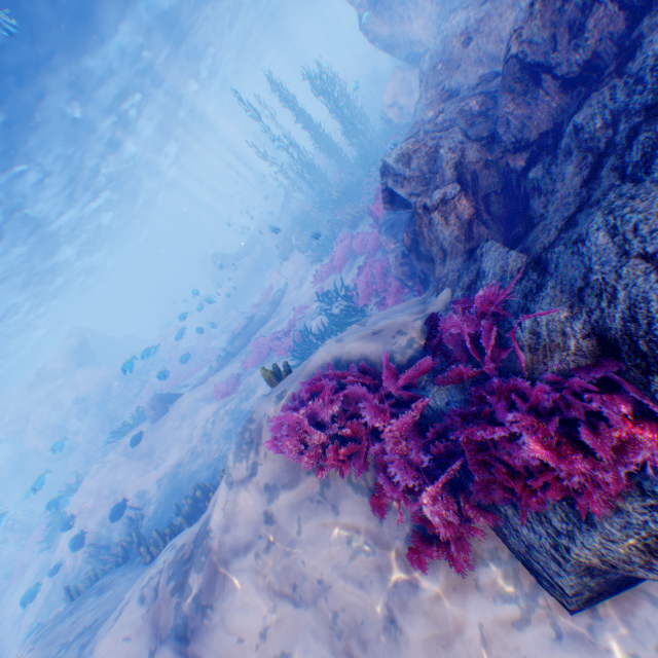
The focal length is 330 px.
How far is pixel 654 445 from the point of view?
227cm

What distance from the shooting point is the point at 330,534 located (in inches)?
159

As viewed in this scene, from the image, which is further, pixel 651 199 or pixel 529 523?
pixel 529 523

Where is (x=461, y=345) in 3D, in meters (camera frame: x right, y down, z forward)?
(1.49, 0.19, 3.70)

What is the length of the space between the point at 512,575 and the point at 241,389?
12271mm

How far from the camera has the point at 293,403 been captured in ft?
13.9

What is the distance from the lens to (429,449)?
3613mm

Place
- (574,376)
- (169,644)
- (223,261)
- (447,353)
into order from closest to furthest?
1. (574,376)
2. (447,353)
3. (169,644)
4. (223,261)

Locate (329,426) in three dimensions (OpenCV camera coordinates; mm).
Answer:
(6, 1155, 3912)

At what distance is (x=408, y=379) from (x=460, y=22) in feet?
25.9

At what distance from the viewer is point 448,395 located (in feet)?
11.5

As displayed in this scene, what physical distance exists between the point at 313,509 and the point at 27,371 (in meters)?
67.5

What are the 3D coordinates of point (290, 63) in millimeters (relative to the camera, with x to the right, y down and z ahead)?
(-8379, -57759, 71500)

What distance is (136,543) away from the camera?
920 cm

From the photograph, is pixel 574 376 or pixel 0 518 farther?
pixel 0 518

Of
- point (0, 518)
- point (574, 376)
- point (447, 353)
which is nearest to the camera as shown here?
point (574, 376)

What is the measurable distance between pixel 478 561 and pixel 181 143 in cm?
4410

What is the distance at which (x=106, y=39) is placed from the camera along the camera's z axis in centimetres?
1346

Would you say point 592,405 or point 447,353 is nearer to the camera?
point 592,405

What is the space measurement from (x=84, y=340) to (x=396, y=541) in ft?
118

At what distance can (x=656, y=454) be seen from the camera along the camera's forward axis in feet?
7.45

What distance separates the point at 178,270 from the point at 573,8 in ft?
245

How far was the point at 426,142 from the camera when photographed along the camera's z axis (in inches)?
225
